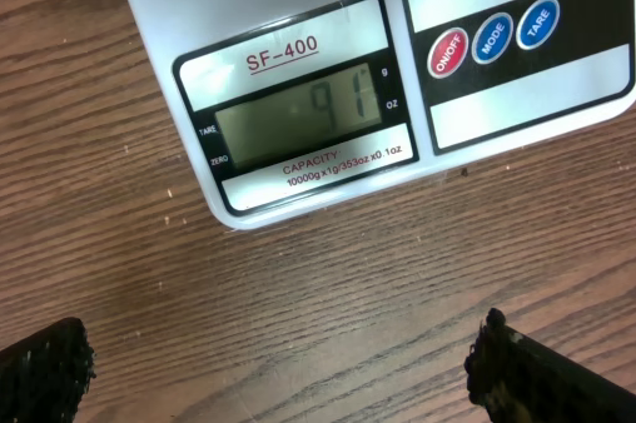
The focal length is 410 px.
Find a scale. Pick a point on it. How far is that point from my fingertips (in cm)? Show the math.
Where the fingertips would meet: pixel (286, 342), depth ~ 9.5 cm
Scale: pixel (353, 80), depth ~ 13.0 cm
Ahead = object depth - fingertip depth = 13.0 - 9.5 = 3.5 cm
Right of the fingertips ~ 2.1 cm
Down from the fingertips ~ -7.2 cm
Distance = sqrt(ahead**2 + right**2 + down**2) = sqrt(3.5**2 + 2.1**2 + (-7.2)**2) = 8.3 cm
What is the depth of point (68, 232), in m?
0.16
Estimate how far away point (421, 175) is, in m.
0.14
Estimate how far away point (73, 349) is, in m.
0.09
